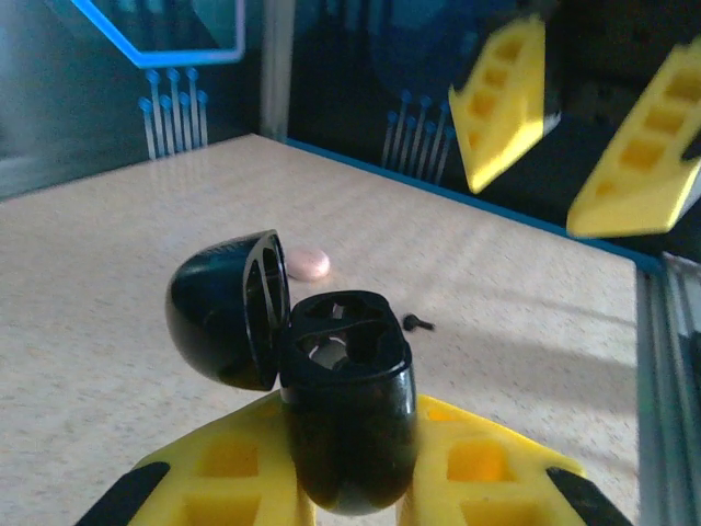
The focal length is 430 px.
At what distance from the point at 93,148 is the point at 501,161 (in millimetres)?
604

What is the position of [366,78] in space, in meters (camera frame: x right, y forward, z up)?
(0.029, 0.759, 0.329)

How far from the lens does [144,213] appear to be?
1.752 ft

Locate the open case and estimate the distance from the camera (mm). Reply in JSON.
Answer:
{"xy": [345, 384], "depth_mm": 57}

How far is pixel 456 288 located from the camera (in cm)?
48.1

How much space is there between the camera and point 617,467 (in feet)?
1.01

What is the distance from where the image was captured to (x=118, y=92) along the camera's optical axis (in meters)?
0.60

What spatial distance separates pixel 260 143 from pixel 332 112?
0.496 feet

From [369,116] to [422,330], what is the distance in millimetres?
502

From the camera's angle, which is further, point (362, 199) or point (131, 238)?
point (362, 199)

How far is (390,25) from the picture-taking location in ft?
2.30

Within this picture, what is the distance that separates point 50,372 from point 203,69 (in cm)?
56.1

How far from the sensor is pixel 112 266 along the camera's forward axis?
0.43 m

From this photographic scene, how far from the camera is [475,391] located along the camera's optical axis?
353 mm

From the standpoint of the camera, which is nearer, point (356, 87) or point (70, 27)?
point (70, 27)

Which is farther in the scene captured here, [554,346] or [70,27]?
[70,27]

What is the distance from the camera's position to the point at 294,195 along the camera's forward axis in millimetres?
635

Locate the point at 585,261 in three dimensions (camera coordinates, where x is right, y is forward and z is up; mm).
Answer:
(320, 576, 1)
